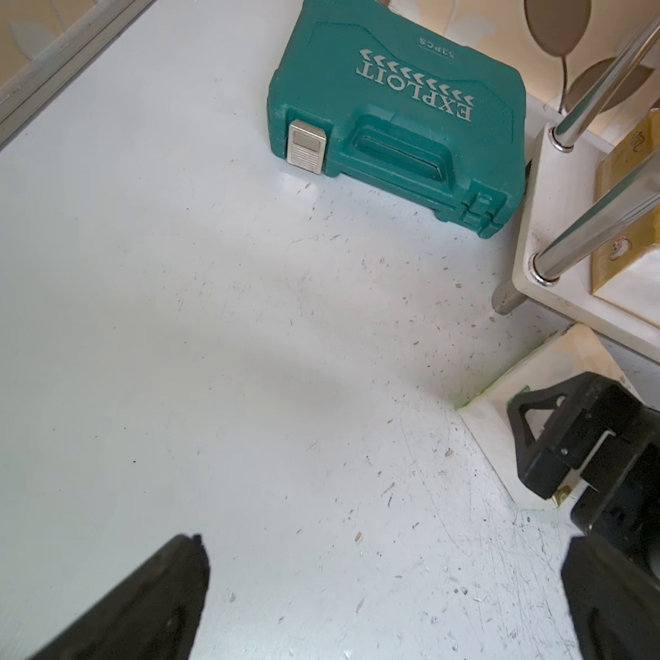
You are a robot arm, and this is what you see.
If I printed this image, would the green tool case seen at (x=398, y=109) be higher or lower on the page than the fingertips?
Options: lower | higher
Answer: higher
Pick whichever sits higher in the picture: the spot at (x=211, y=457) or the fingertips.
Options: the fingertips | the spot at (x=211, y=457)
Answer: the spot at (x=211, y=457)
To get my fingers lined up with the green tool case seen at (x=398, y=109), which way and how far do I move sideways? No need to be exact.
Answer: Right 1 cm.
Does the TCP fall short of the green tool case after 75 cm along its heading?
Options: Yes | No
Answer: No
